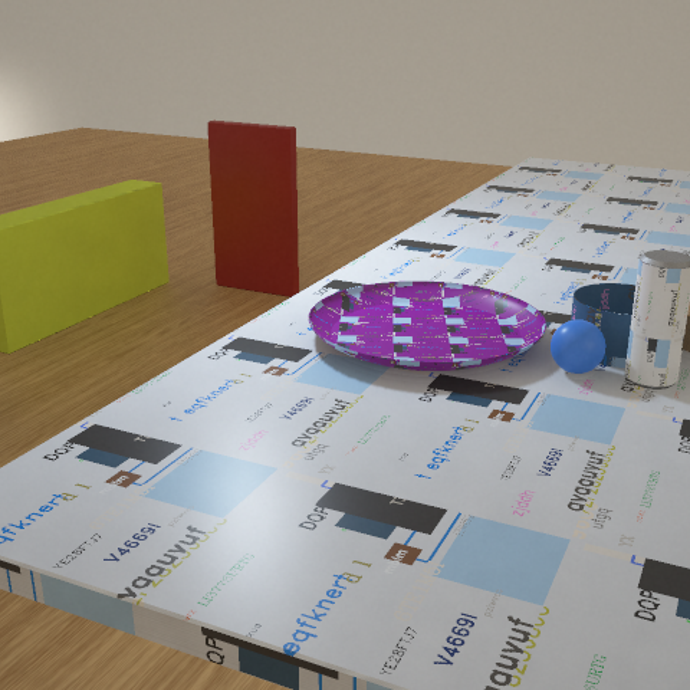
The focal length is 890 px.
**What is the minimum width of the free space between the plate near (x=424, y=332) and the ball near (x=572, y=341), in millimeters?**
18

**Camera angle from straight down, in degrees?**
68

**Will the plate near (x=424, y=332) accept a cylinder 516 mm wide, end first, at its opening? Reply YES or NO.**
NO.

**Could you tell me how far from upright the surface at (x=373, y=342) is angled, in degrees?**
90

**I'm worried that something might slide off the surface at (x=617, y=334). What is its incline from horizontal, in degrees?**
90

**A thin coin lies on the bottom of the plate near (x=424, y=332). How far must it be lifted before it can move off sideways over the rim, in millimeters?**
20

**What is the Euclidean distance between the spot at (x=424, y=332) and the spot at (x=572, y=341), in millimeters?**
191

